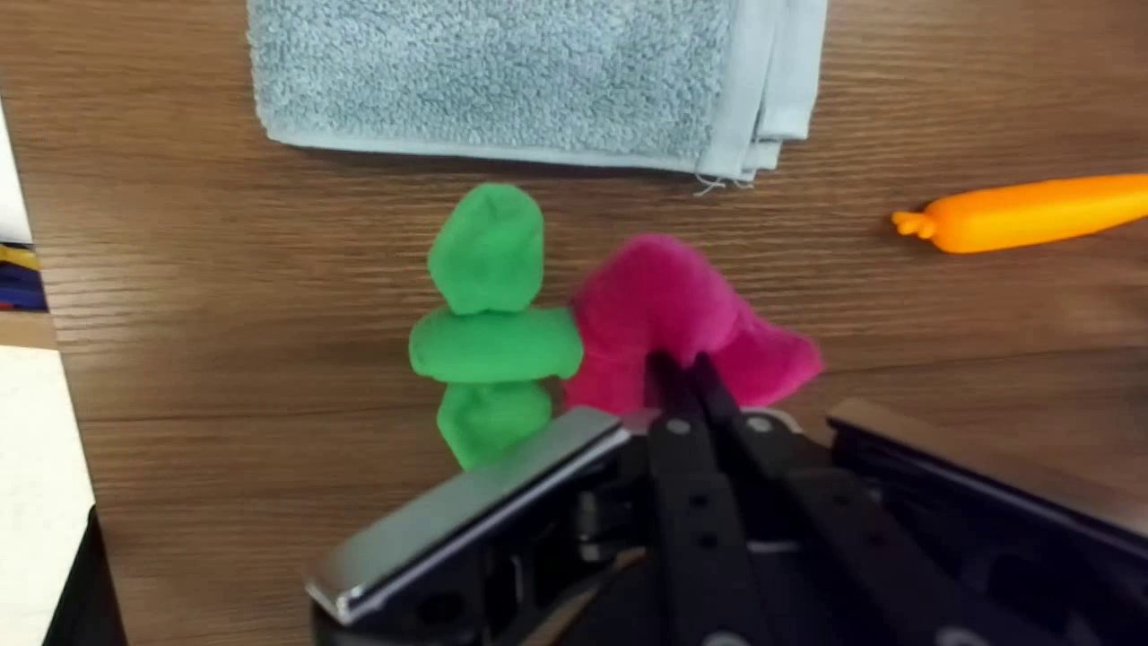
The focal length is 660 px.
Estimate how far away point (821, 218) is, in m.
0.24
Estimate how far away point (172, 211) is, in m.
0.22
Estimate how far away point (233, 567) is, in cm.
26.1
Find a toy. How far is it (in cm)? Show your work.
Position in the image: (1046, 212)
Edges: (1018, 185), (1026, 244)
Span in the image = sqrt((1026 - 1018)^2 + (244 - 185)^2) = 60 px
True span ≈ 2.0 cm
Depth = focal length * true span / span in the image = 660 * 2.0 / 60 = 22.0 cm
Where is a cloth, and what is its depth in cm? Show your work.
Position in the image: (556, 82)
Edges: (255, 90), (808, 90)
Span in the image = 808 - 255 = 553 px
True span ≈ 16.7 cm
Depth = focal length * true span / span in the image = 660 * 16.7 / 553 = 19.9 cm
